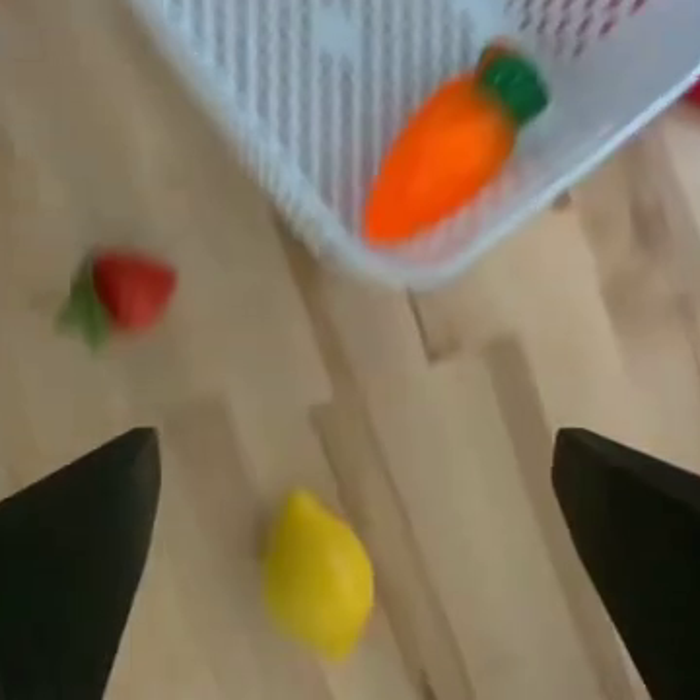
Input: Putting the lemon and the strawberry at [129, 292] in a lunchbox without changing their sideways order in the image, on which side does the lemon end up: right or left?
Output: right
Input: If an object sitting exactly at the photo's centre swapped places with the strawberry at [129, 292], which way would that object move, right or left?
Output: left
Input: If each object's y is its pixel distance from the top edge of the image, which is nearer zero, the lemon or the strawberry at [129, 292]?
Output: the strawberry
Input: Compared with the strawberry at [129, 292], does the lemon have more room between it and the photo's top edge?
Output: yes
